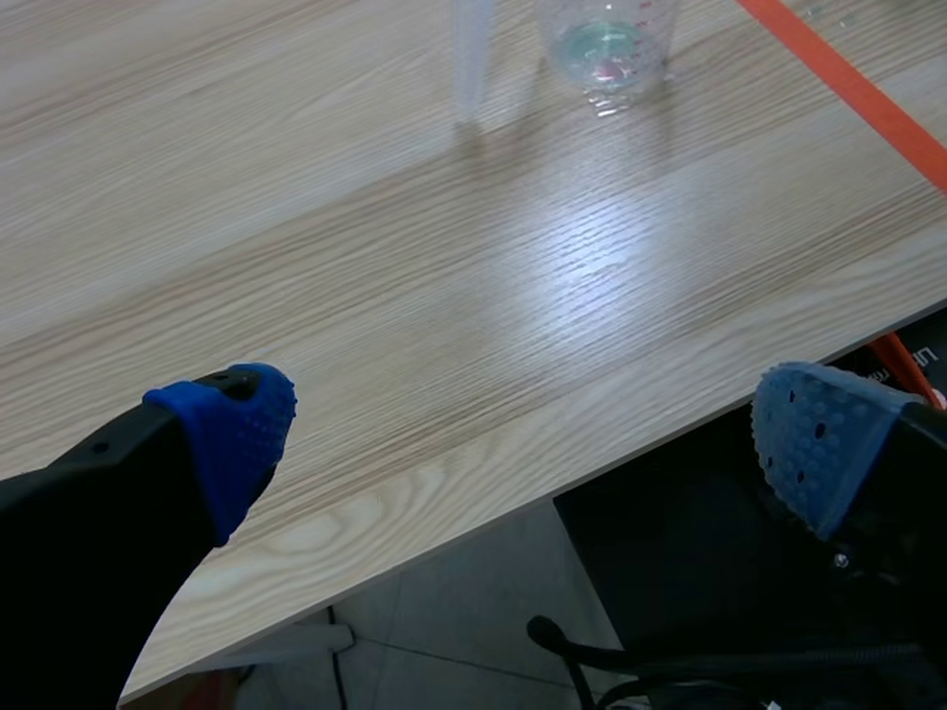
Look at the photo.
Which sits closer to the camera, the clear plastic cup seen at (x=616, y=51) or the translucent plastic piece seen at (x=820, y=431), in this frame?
translucent plastic piece

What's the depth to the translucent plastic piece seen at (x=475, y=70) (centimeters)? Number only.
30.9

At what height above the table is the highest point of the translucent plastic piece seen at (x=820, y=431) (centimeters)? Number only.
17.0

